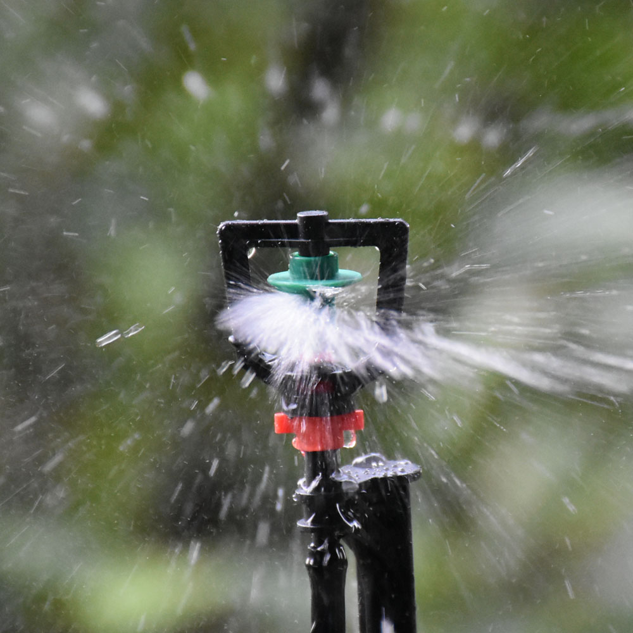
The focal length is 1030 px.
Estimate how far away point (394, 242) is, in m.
0.182
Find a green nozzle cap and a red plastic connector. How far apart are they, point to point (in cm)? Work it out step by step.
Green nozzle cap: at (313, 275), depth: about 18.0 cm
Red plastic connector: at (319, 430), depth: about 18.5 cm
Difference in the image plane: about 2.8 cm
Depth difference = 18.5 - 18.0 = 0.5 cm
Distance = sqrt(difference in the image plane^2 + depth difference^2) = sqrt(2.8^2 + 0.5^2) = 2.8 cm
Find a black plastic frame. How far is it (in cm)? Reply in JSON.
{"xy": [332, 238], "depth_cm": 18.1}
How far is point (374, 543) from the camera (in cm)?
19.4
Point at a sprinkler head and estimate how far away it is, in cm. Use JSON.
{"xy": [314, 279], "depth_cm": 18.0}
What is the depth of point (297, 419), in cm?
18.6
